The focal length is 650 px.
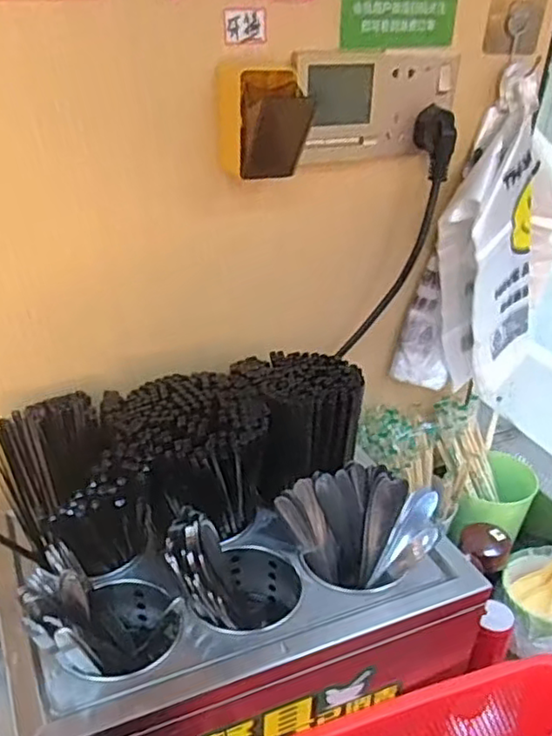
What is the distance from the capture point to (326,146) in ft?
2.134

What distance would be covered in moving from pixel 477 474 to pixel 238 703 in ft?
1.469

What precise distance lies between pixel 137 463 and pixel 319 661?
23.3 centimetres

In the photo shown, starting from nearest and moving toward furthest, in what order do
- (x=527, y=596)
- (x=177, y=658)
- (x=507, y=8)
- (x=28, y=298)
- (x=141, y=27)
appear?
(x=177, y=658) < (x=141, y=27) < (x=28, y=298) < (x=507, y=8) < (x=527, y=596)

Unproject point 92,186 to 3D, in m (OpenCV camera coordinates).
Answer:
(-0.153, -0.147, 0.587)

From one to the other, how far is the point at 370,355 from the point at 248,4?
1.227 feet

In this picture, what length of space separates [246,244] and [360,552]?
0.315 m

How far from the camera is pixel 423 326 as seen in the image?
2.572 feet

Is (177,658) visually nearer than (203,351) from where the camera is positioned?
Yes

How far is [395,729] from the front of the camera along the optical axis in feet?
2.076

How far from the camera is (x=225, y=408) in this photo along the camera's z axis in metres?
0.568

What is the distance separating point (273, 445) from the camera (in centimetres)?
60.4

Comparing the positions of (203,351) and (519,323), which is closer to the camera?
(203,351)

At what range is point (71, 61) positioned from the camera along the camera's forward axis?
542 mm

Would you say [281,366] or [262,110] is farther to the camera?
[281,366]

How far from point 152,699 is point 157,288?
372 millimetres

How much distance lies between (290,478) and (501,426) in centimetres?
48.3

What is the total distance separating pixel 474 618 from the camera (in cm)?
57.7

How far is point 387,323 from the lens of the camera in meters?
0.777

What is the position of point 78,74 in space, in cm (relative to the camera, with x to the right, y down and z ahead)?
(-14.9, -21.7, 54.7)

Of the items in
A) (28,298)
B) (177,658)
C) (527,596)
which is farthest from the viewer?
(527,596)

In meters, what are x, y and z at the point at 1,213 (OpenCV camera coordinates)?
(-0.223, -0.120, 0.567)

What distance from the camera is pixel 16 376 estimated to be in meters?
0.631
